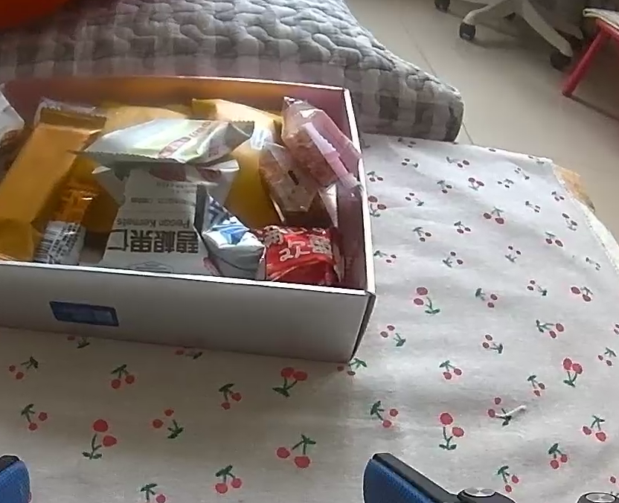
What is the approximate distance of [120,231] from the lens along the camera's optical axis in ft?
0.795

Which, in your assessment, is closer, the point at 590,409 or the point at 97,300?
the point at 97,300

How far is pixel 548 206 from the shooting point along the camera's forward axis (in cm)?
38.6

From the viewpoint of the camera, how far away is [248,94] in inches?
14.71

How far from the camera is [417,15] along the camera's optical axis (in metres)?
1.774

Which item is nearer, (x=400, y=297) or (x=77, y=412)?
(x=77, y=412)

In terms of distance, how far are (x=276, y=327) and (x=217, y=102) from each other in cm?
16.4

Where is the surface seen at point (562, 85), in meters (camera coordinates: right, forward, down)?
(0.762, 1.480, -0.503)

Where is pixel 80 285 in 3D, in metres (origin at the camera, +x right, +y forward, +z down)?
(-0.098, 0.224, 0.013)

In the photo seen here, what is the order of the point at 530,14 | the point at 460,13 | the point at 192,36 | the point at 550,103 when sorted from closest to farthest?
the point at 192,36
the point at 550,103
the point at 530,14
the point at 460,13

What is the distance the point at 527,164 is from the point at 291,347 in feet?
0.933

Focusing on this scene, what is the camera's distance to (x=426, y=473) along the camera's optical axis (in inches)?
8.62

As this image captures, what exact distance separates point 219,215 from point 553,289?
20.5 centimetres

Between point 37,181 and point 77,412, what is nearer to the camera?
point 77,412

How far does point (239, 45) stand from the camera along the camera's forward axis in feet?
1.304

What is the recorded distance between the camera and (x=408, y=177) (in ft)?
1.248

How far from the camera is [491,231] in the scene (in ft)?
1.146

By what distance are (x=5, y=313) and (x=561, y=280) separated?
0.316 m

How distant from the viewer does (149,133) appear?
0.881ft

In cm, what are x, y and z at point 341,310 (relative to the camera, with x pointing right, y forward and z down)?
(1.4, 23.4, 2.5)

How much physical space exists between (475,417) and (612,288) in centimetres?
16.2

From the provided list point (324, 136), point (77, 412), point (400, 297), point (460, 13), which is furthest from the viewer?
point (460, 13)

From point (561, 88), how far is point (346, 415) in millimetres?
1521
